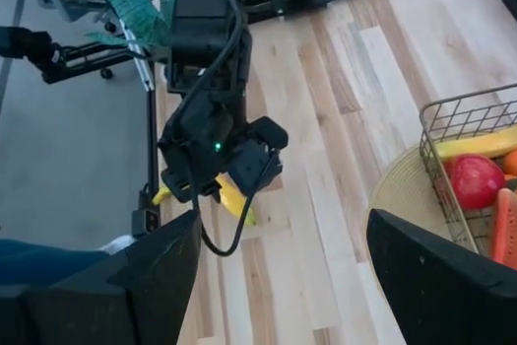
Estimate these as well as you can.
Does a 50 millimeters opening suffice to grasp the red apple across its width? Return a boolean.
false

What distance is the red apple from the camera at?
433 millimeters

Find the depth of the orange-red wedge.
396 millimeters

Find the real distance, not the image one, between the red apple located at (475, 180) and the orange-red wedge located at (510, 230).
74 millimeters

